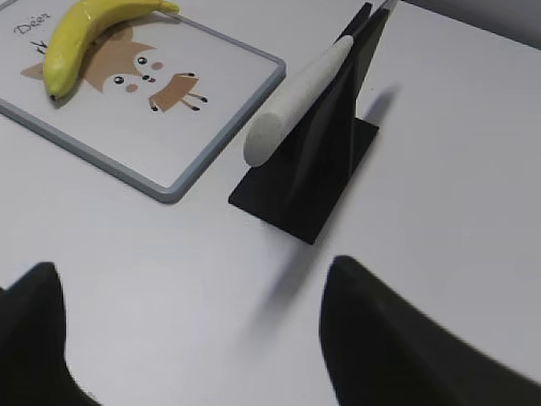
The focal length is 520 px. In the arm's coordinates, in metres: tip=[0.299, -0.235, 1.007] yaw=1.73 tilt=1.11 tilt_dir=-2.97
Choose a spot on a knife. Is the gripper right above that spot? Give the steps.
Knife: pixel (296, 99)
Going straight down, the gripper lands: below the picture
Offset right in the picture ≈ 0.058 m
Offset up in the picture ≈ 0.173 m
Picture right, in the arm's axes = (cos(yaw), sin(yaw)) = (cos(1.73), sin(1.73)) = (-0.159, 0.987)
Picture up, in the arm's axes = (-sin(yaw), cos(yaw)) = (-0.987, -0.159)
Move = offset right * picture right + offset up * picture up = 0.058 * (-0.159, 0.987) + 0.173 * (-0.987, -0.159) = (-0.180, 0.030) m
New position = tip + move = (0.299, -0.235) + (-0.180, 0.030) = (0.119, -0.205) m
Distance to move = sqrt((-0.180)^2 + 0.030^2) = 0.182 m
Lined up (within 0.02 m)? 0.182 >= 0.02, so no
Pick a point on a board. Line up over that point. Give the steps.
Board: pixel (180, 184)
Going straight down, the gripper lands: below the picture
Offset right in the picture ≈ -0.016 m
Offset up in the picture ≈ 0.221 m
Picture right, in the arm's axes = (cos(yaw), sin(yaw)) = (cos(1.73), sin(1.73)) = (-0.159, 0.987)
Picture up, in the arm's axes = (-sin(yaw), cos(yaw)) = (-0.987, -0.159)
Move = offset right * picture right + offset up * picture up = -0.016 * (-0.159, 0.987) + 0.221 * (-0.987, -0.159) = (-0.216, -0.051) m
New position = tip + move = (0.299, -0.235) + (-0.216, -0.051) = (0.083, -0.286) m
Distance to move = sqrt((-0.216)^2 + (-0.051)^2) = 0.222 m
Lined up already (within 0.02 m)? 0.222 >= 0.02, so no
